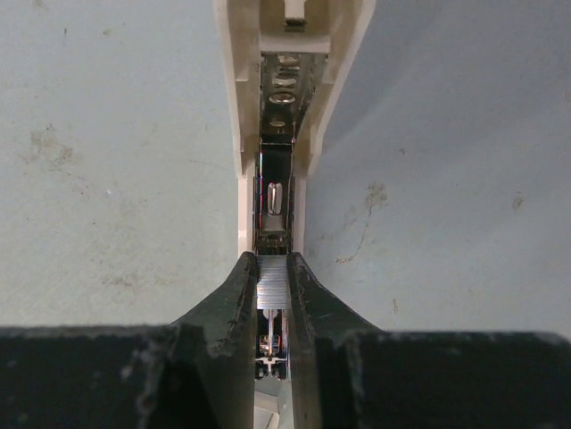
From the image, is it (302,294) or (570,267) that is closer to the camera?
(302,294)

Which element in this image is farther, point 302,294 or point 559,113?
point 559,113

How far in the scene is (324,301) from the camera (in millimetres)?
95

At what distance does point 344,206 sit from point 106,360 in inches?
6.14

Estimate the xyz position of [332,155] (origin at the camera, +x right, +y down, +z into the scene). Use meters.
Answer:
(0.021, -0.027, 0.177)

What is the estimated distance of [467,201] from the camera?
7.33 inches

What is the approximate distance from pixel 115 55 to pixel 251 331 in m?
0.134

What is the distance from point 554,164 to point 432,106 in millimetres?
68

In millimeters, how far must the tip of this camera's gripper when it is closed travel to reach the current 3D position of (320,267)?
43

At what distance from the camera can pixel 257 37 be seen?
0.253ft

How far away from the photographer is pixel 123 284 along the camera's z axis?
0.583 feet

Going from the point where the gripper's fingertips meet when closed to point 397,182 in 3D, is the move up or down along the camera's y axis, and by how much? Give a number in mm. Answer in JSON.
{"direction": "up", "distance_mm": 33}

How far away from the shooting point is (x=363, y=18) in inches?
2.98

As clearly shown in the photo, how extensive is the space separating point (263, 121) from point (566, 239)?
0.567ft

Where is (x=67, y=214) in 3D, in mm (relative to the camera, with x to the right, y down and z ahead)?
(-99, 0, 170)

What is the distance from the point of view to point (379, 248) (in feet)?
0.611

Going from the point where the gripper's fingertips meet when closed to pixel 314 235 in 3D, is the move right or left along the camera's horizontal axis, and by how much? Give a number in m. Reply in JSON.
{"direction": "right", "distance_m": 0.019}

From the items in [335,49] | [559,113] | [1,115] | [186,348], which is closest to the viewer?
[186,348]

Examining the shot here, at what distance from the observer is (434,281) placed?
191 mm

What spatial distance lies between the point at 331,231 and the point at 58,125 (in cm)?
13.1

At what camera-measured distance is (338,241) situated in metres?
0.184

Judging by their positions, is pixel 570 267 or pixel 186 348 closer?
pixel 186 348

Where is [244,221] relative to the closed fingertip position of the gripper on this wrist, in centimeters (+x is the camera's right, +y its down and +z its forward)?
(-1.3, -1.5, 2.3)

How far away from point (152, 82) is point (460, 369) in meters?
0.166

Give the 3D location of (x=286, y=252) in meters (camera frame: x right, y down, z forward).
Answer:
(0.000, 0.014, 0.146)

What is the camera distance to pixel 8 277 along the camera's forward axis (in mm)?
172

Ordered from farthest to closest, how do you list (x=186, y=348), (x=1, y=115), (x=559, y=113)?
(x=559, y=113), (x=1, y=115), (x=186, y=348)
